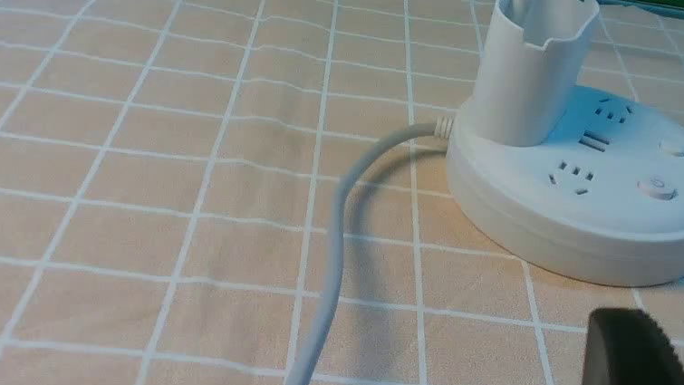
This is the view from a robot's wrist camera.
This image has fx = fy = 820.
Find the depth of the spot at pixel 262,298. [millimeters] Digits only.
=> 334
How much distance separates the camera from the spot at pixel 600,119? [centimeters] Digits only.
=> 41.0
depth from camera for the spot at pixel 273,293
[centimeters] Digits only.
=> 33.7
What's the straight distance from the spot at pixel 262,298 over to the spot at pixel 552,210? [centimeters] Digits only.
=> 13.0
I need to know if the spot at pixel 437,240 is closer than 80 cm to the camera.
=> Yes
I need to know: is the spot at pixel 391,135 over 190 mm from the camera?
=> Yes
